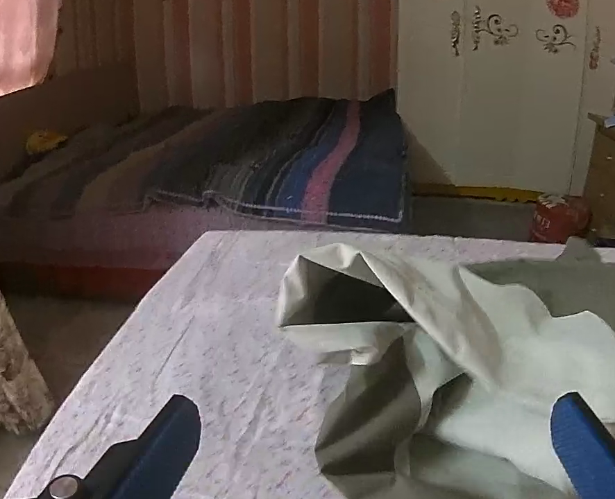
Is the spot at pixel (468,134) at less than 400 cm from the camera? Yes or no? Yes
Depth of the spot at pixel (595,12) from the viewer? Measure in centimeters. 190.9 cm
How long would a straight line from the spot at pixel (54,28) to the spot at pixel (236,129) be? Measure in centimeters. 161.9 cm
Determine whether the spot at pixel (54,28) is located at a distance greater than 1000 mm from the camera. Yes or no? Yes
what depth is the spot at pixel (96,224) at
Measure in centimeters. 155.4 cm
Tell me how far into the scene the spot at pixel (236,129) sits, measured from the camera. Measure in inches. 88.3 in
